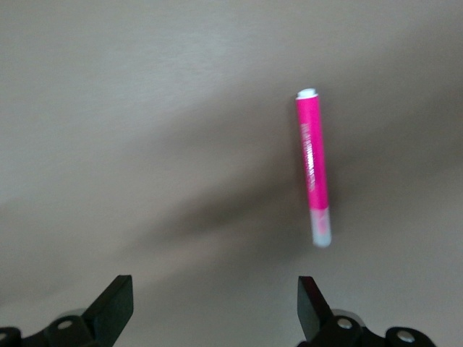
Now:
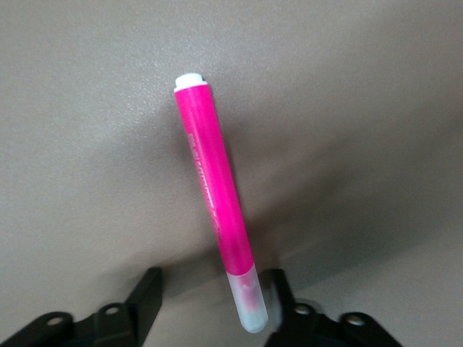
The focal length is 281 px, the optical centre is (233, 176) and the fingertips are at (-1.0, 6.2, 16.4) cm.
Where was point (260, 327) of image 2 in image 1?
[326, 244]
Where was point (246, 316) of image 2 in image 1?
[318, 236]
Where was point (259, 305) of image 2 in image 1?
[327, 230]
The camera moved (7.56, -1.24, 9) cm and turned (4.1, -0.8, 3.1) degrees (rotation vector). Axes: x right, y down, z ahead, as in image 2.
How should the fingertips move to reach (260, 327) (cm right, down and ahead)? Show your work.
Same point in image 1: (326, 244)
Lens distortion: small
Corrected for the turn = (326, 244) rotated by (-4.1, 0.8, -3.1) degrees = (336, 261)
Parallax in x = 336 - 260 = 76 px
Pixels from centre = 336 - 233 = 103 px
Depth = (focal length × move right - pixels from centre × move ahead) / parallax = (281 × 7.56 - 103 × 9) / 76 = (2124.36 - 927) / 76 = 1197.36 / 76 = 15.8 cm
Right of the camera = (x - centre x) × depth / focal length = (260 - 233) × 15.8 / 281 = 1.5 cm
Down from the camera = (y - centre y) × depth / focal length = (327 - 176) × 15.8 / 281 = 8.5 cm
Offset = (right, down, depth) - fingertips = (1.5, 8.5, 15.8) - (-1.0, 6.2, 16.4) = (2.5, 2.3, -0.6) cm
Between the fingers? no
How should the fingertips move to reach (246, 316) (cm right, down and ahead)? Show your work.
Same point in image 1: (318, 236)
Lens distortion: small
Corrected for the turn = (318, 236) rotated by (-4.1, 0.8, -3.1) degrees = (328, 253)
Parallax in x = 328 - 246 = 82 px
Pixels from centre = 328 - 233 = 95 px
Depth = (focal length × move right - pixels from centre × move ahead) / parallax = (281 × 7.56 - 95 × 9) / 82 = (2124.36 - 855) / 82 = 1269.36 / 82 = 15.5 cm
Right of the camera = (x - centre x) × depth / focal length = (246 - 233) × 15.5 / 281 = 0.7 cm
Down from the camera = (y - centre y) × depth / focal length = (316 - 176) × 15.5 / 281 = 7.7 cm
Offset = (right, down, depth) - fingertips = (0.7, 7.7, 15.5) - (-1.0, 6.2, 16.4) = (1.7, 1.5, -0.9) cm
Between the fingers? maybe
